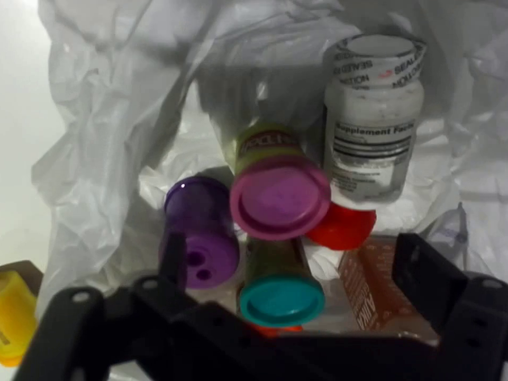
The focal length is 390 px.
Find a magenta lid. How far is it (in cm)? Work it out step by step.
Position in the image: (279, 200)
Endpoints: (230, 197), (329, 197)
Span in the image = 329 - 230 = 99 px
Physical span ≈ 5.0 cm
Depth = focal length × physical span / span in the image = 390 × 5.0 / 99 = 19.7 cm
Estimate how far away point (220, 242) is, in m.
0.206
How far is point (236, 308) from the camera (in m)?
0.299
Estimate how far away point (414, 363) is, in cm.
8.7
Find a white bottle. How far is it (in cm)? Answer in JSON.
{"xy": [375, 90], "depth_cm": 17.4}
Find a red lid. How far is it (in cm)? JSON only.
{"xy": [342, 230], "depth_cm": 22.8}
